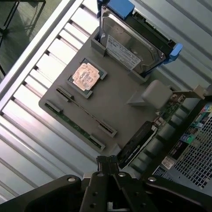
Any idea how far the tray located at column 120, row 100 is from point column 80, row 189, in cm? Roughly is fine.
About 26 cm
Estimate how far from the lens the tray located at column 120, row 100 is. Answer in cm. Roughly is fine.
About 35 cm
If I drew a straight line from point column 19, row 12 to point column 118, row 101, how long would it be, in cm? Roughly is fine.
About 119 cm
How far is point column 140, row 105 to point column 95, row 88, in cm? Roughly is fine.
About 11 cm
Could you check which is nearer to the camera, point column 95, row 88 or point column 80, row 189?
Point column 80, row 189
